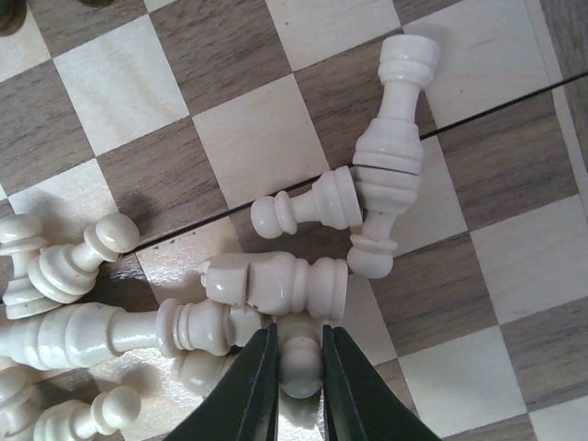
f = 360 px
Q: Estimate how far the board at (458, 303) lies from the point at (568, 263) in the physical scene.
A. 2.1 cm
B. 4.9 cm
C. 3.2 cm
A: C
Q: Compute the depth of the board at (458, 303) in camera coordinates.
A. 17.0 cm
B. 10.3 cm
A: B
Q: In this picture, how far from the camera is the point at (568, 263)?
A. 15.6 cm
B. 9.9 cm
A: B
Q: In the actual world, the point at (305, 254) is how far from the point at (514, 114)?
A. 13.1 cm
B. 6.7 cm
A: B
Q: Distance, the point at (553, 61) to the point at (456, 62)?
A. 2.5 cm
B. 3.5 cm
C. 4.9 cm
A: A
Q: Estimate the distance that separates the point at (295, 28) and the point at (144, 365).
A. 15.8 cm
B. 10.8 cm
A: B
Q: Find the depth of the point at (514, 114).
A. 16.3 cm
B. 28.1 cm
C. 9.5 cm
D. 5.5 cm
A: C
